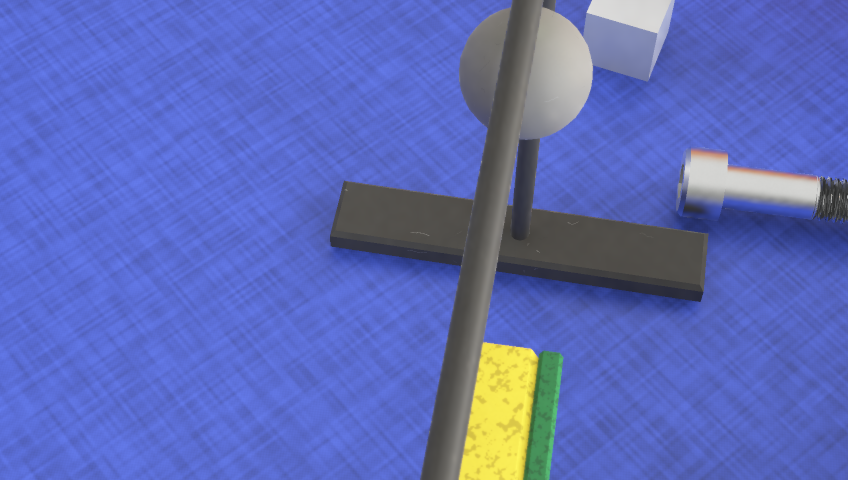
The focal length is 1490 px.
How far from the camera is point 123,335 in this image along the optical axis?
62.3 cm

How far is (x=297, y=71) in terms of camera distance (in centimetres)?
70.4

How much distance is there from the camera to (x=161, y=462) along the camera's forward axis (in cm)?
59.1

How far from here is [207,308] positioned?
2.069 feet

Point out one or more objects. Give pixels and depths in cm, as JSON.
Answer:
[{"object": "ball", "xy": [549, 76], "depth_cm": 42.5}]

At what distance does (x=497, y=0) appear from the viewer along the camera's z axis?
0.730 m

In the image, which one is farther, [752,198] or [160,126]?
[160,126]

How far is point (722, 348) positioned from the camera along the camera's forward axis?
0.621 metres

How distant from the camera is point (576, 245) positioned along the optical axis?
0.635 m

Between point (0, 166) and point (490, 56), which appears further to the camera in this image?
point (0, 166)

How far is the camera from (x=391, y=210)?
25.38 inches

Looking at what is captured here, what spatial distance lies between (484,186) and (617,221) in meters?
0.290

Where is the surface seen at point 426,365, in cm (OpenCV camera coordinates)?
(0.1, 5.2, 61.6)

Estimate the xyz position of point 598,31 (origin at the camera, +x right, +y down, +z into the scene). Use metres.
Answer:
(0.080, -0.096, 0.687)

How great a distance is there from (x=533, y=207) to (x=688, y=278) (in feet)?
0.255

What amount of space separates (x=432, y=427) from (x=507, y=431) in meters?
0.032

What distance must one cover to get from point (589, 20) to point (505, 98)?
1.049ft

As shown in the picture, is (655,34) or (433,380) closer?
(433,380)
